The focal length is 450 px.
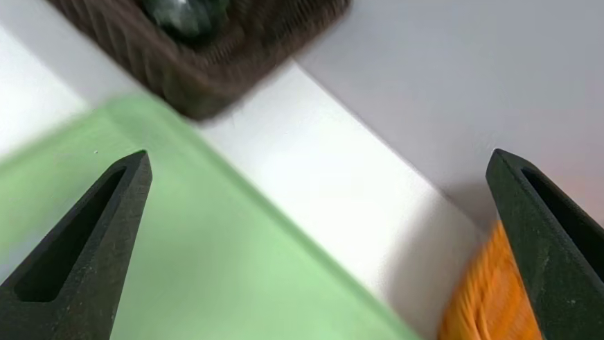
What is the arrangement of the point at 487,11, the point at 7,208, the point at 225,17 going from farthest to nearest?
the point at 225,17
the point at 487,11
the point at 7,208

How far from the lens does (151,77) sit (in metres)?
0.361

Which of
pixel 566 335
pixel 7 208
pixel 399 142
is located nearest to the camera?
pixel 566 335

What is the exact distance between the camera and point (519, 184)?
10.7 centimetres

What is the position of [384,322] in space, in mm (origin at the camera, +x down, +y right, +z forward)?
(122, 66, 360)

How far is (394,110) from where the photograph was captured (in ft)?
1.498

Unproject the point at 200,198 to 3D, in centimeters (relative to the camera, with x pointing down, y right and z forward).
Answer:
(2.3, -8.1, 35.4)

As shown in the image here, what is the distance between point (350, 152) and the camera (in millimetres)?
453

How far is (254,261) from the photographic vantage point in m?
0.344

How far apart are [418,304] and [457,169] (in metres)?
0.143

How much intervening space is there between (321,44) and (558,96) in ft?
0.717

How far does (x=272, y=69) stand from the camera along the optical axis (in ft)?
1.047

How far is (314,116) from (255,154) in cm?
8.9

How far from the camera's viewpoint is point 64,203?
30.8 cm

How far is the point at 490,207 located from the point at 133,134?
0.344 meters

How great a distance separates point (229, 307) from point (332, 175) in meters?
0.164

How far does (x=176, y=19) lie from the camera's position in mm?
377

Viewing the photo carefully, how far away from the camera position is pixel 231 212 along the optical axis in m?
0.358

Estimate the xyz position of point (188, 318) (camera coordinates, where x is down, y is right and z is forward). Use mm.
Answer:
(101, -78, 301)

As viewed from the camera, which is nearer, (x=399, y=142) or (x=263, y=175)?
(x=263, y=175)

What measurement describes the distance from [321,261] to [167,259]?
0.400 ft

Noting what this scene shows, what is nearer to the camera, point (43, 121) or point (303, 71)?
point (43, 121)

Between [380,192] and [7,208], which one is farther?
[380,192]
